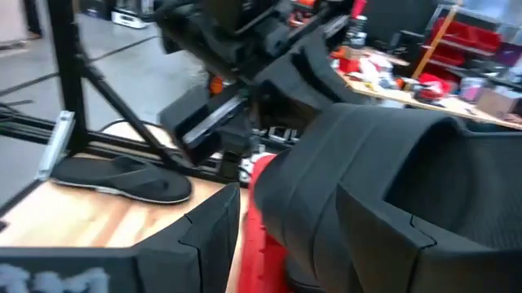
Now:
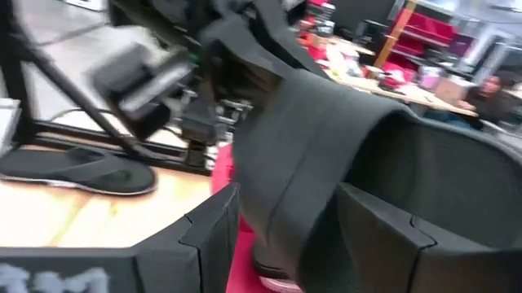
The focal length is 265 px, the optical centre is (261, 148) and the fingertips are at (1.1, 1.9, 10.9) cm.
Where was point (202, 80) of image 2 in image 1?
[249, 110]
